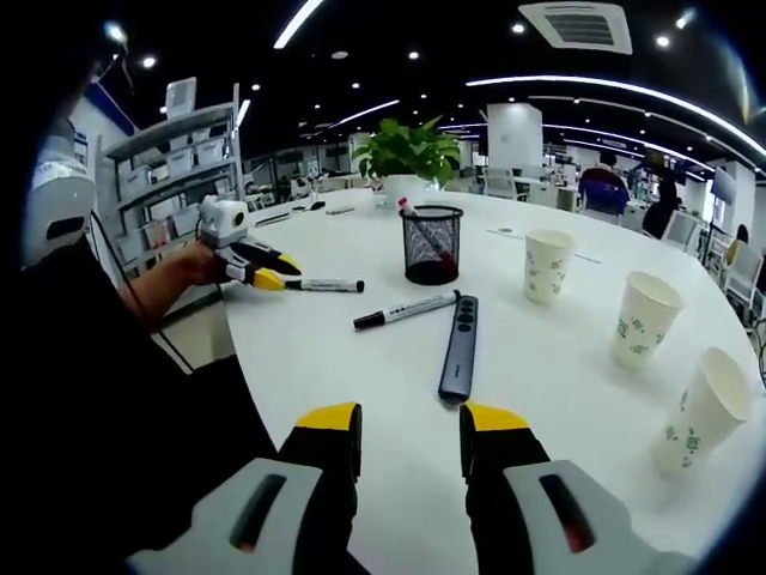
Edge to edge, the pen holder @ 431,244 spans 8cm.
The potted plant @ 408,153 sits 72cm from the camera.
Comparing the pen holder @ 431,244 with the laser pointer @ 459,349, the nearer to the camera is the laser pointer.
